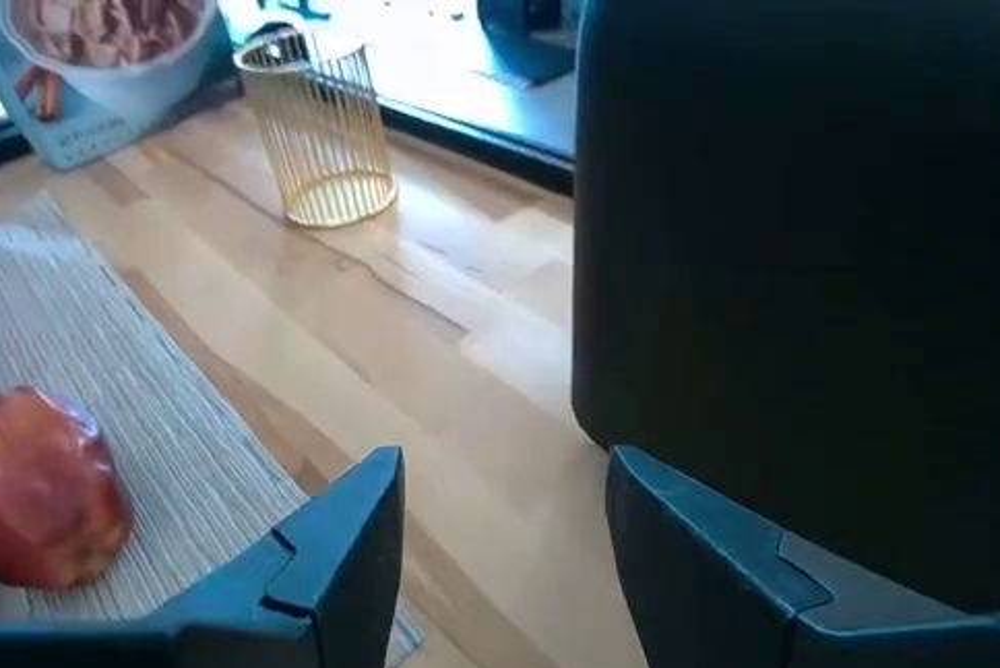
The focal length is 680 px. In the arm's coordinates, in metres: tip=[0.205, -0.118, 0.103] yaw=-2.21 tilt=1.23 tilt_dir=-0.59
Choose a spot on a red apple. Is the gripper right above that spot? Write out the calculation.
Red apple: at (23, 487)
Where the gripper would land: below the picture
Offset right in the picture ≈ -0.167 m
Offset up in the picture ≈ 0.076 m
Picture right, in the arm's axes = (cos(yaw), sin(yaw)) = (cos(-2.21), sin(-2.21)) = (-0.597, -0.803)
Picture up, in the arm's axes = (-sin(yaw), cos(yaw)) = (0.803, -0.597)
Move = offset right × picture right + offset up × picture up = -0.167 × (-0.597, -0.803) + 0.076 × (0.803, -0.597) = (0.161, 0.089) m
Goal = tip + move = (0.205, -0.118) + (0.161, 0.089) = (0.366, -0.029) m
Length of the move = √(0.161² + 0.089²) = 0.184 m
Lined up (within 0.02 m)? 0.184 ≥ 0.02, so no
